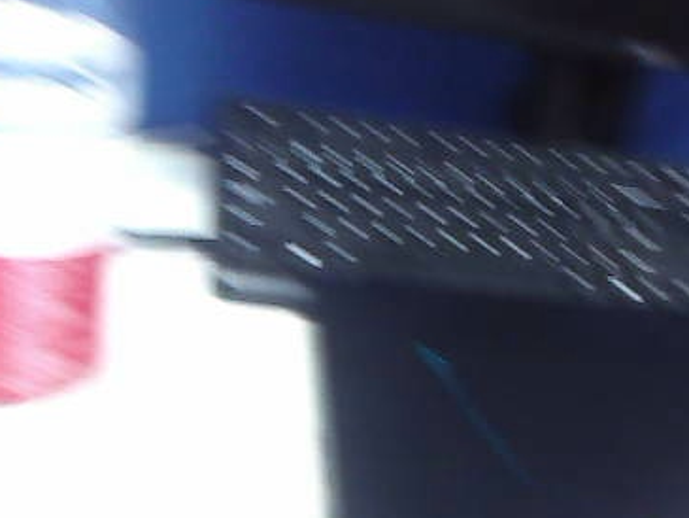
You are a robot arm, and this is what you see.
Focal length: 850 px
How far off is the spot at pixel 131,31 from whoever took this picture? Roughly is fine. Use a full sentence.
The z-distance from the camera to the spot at pixel 131,31 is 59 centimeters.
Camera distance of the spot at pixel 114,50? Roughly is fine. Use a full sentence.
Measured from the camera, the spot at pixel 114,50 is 25 centimeters away.
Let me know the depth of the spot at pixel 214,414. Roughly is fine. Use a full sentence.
In this image, the depth of the spot at pixel 214,414 is roughly 35 centimeters.
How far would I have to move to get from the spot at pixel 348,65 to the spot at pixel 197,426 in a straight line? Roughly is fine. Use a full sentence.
The segment joining the spot at pixel 348,65 and the spot at pixel 197,426 has a length of 35 centimeters.
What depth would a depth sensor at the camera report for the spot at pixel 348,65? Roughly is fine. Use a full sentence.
From the viewpoint of this photo, the spot at pixel 348,65 is 62 centimeters away.
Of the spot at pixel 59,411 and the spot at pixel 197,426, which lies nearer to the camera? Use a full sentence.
The spot at pixel 59,411 and the spot at pixel 197,426 differ in depth, and the closer of them is the spot at pixel 59,411.
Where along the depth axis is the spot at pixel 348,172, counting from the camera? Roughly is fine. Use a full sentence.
Along the camera's viewing axis, the spot at pixel 348,172 is 49 centimeters out.
